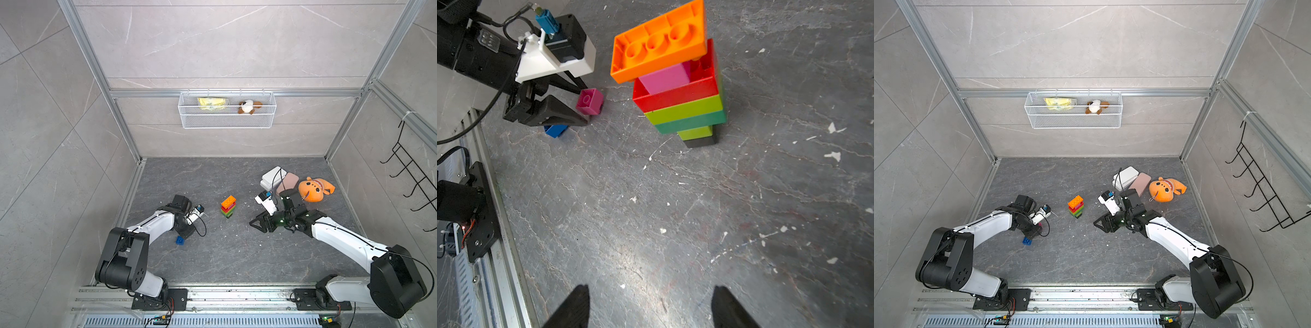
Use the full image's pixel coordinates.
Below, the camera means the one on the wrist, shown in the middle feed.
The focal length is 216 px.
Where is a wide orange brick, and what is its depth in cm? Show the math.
Pixel: (660, 40)
Opposite edges: (611, 68), (706, 24)
Apparent size = √((706 - 611)² + (68 - 24)²) = 105 px
Real size ≈ 6.5 cm
Distance = focal length · real size / apparent size = 216 · 6.5 / 105 = 13.4 cm
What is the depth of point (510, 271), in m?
0.328
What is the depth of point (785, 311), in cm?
17.1
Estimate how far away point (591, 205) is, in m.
0.293
